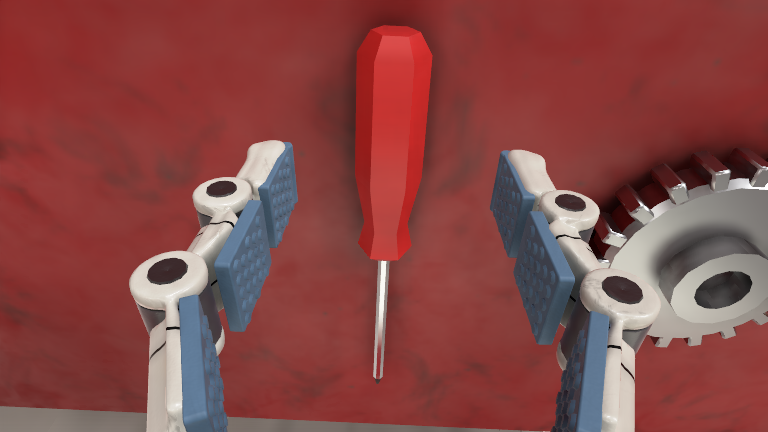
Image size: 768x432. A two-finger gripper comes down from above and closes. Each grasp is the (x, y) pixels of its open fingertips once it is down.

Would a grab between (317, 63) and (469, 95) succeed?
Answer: Yes

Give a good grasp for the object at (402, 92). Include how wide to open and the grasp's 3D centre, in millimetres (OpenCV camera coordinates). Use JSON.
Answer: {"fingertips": [[331, 144], [447, 149]], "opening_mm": 50, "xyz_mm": [2, -30, 196]}

